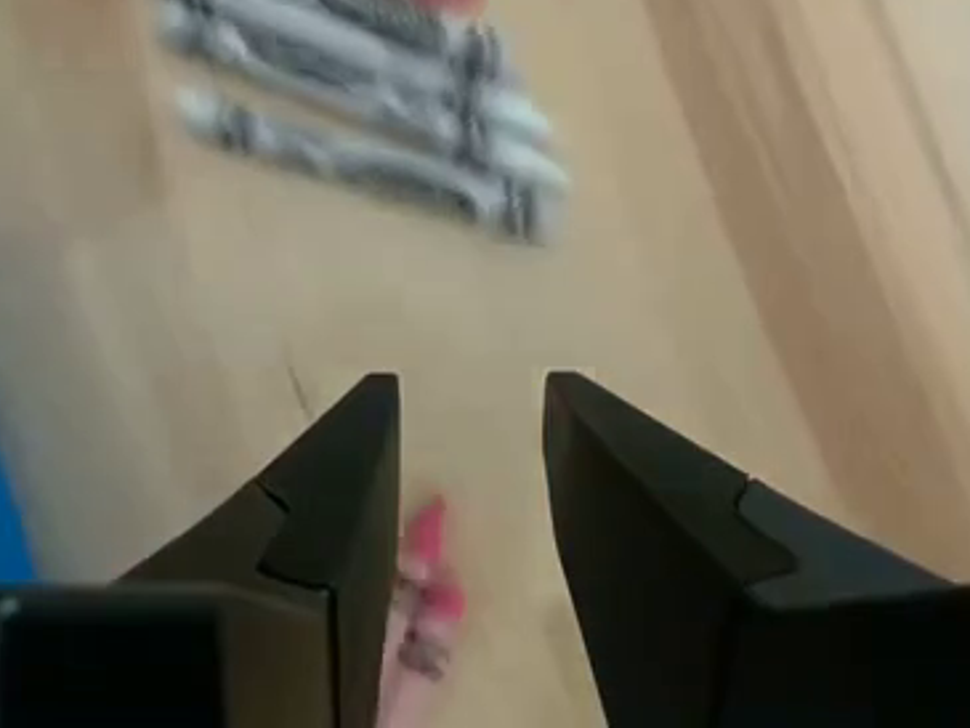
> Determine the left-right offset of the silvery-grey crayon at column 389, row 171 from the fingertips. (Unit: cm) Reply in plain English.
Should be 1.3 cm to the left.
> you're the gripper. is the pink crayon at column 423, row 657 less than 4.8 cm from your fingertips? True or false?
False.
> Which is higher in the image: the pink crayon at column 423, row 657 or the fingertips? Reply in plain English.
The fingertips are higher in the image.
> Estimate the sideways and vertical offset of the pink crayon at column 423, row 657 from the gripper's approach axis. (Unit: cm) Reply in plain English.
You'd move 0.6 cm to the left and 7.4 cm down.
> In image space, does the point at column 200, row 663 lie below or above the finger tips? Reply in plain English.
In the photo, the point at column 200, row 663 is below the finger tips.
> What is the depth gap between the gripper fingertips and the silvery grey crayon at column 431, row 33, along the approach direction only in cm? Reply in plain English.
8.9 cm or so.
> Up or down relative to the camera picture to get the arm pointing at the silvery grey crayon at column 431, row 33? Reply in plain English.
Up from the camera's view.
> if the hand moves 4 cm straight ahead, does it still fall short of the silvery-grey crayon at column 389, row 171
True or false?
True.
